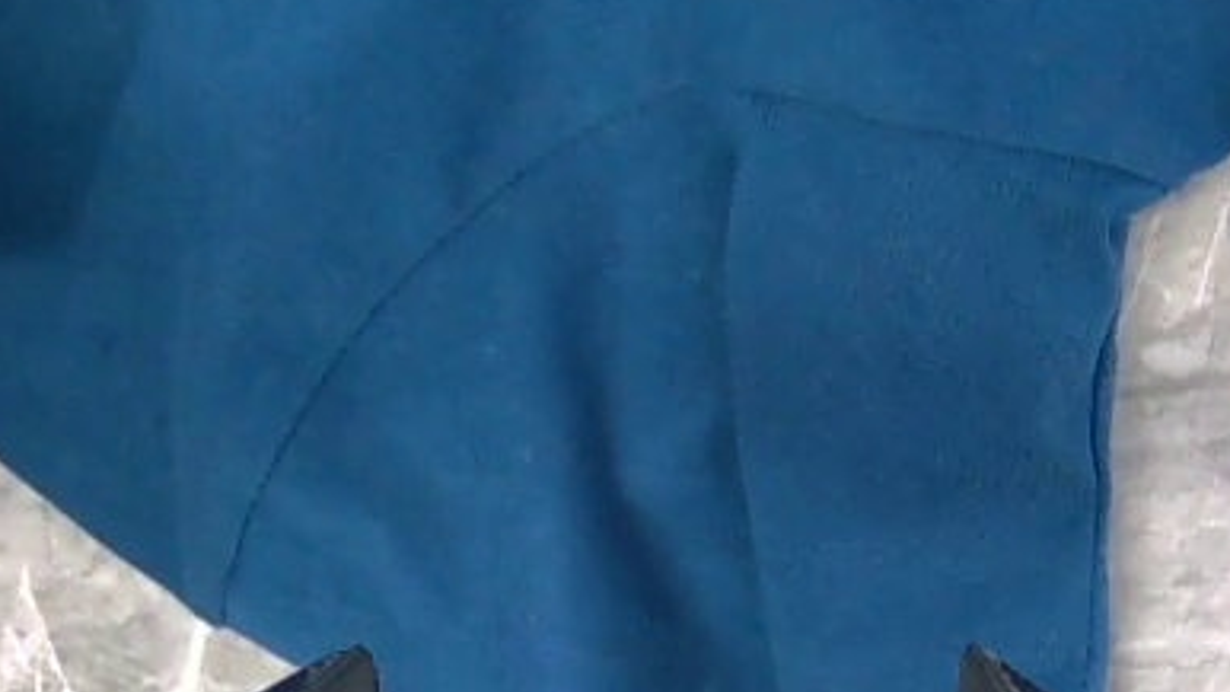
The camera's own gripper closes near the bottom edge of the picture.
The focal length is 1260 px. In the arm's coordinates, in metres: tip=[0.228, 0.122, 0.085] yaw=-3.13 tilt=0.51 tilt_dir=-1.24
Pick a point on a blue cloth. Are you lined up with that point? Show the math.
Blue cloth: at (520, 221)
Going straight down, the gripper lands at: (751, 477)
Gap right in the picture ~ -0.039 m
Gap up in the picture ~ 0.042 m
Picture right, in the arm's axes = (cos(yaw), sin(yaw)) = (cos(-3.13), sin(-3.13)) = (-1.000, -0.012)
Picture up, in the arm's axes = (-sin(yaw), cos(yaw)) = (0.012, -1.000)
Move = gap right * picture right + gap up * picture up = -0.039 * (-1.000, -0.012) + 0.042 * (0.012, -1.000) = (0.040, -0.042) m
Goal = tip + move = (0.228, 0.122) + (0.040, -0.042) = (0.268, 0.080) m
Distance to move = sqrt(0.040**2 + (-0.042)**2) = 0.058 m
Lined up (within 0.02 m)? 0.058 >= 0.02, so no
